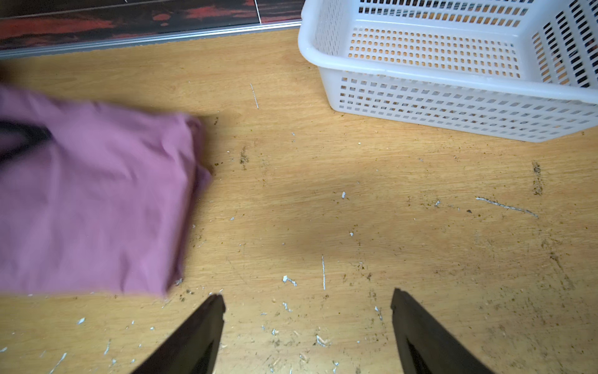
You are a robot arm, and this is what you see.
To center the white perforated plastic basket at (480, 66) on the gripper's axis, what sideways and vertical motion is required in millimetres? A rough figure will do.
The move is 271 mm right and 97 mm up.
How far left or right should I steer the arm to line up with the cloth at (96, 192) in millimetres? A rough figure will do.
227 mm left.
What is the distance between the camera and the cloth at (96, 192) in millimetres? A rough figure will do.
About 231 mm.
